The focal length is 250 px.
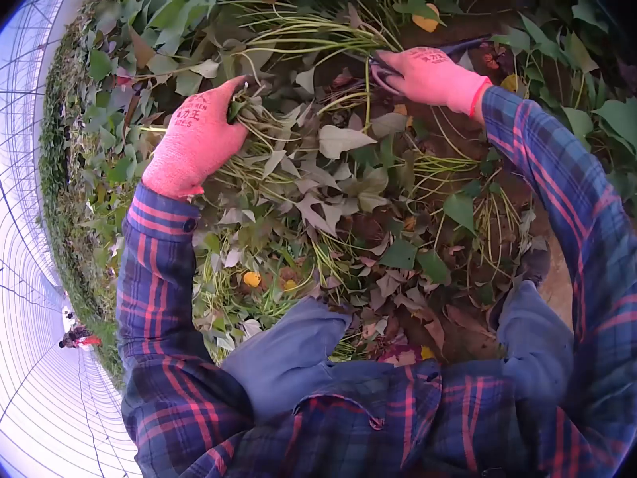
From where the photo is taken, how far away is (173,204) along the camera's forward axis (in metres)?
0.195

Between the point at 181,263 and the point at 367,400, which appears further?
the point at 181,263

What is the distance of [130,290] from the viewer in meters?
0.195

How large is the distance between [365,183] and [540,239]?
36.9cm

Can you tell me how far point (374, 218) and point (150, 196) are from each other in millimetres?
417

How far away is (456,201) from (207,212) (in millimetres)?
390

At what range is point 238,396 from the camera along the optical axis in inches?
8.36

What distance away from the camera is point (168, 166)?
0.605ft

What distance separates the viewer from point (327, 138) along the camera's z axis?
0.290 m

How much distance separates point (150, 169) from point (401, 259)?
0.441 metres

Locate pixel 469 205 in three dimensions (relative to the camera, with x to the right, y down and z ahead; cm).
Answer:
(21.4, -4.9, 29.9)

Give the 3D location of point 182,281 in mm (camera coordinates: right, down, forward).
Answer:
(-148, 46, 237)

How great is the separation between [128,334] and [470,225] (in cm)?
44.8

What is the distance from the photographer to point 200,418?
15.3 centimetres

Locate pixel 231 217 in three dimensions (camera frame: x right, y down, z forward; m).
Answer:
(-0.171, -0.043, 0.467)

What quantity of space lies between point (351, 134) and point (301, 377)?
31.1 cm

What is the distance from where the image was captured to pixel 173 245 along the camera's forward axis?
211 mm

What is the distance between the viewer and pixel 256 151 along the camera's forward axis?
276 mm

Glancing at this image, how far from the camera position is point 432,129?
14.14 inches
